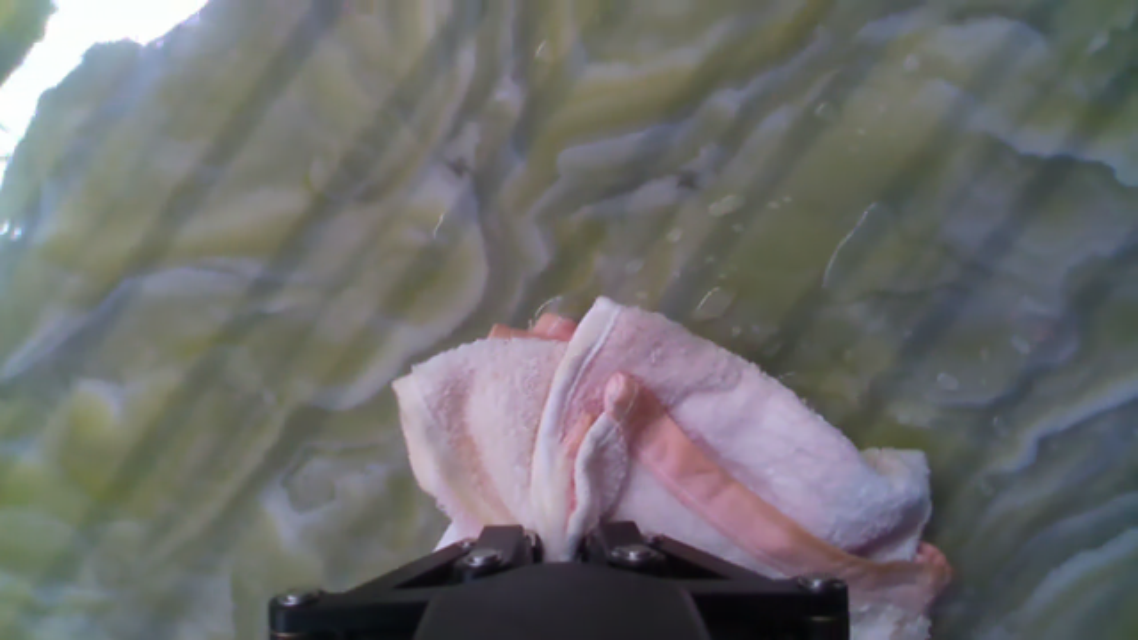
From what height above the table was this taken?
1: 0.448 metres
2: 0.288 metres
2: 0.288 metres
